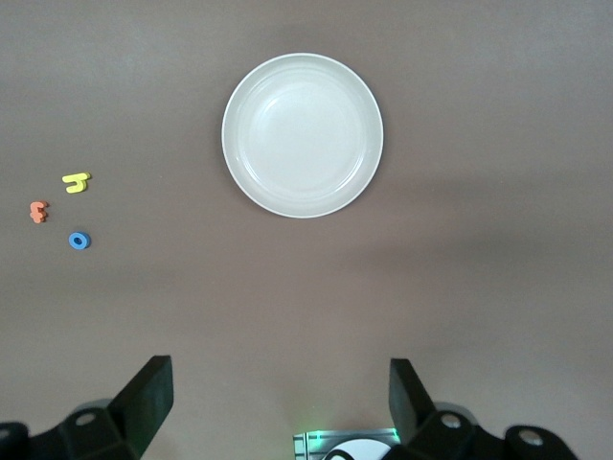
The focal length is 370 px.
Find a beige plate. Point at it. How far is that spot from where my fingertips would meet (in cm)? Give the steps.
Where the fingertips would meet: at (284, 366), depth ≈ 16.4 cm
Beige plate: at (302, 133), depth ≈ 47.3 cm
Ahead = object depth - fingertip depth = 47.3 - 16.4 = 30.9 cm
Right of the fingertips ≈ 0.2 cm
Down from the fingertips ≈ -18.5 cm
Distance = sqrt(ahead^2 + right^2 + down^2) = sqrt(30.9^2 + 0.2^2 + (-18.5)^2) = 36.0 cm
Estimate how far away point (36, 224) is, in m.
0.514
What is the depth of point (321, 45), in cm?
44.4
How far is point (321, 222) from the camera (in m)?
0.514
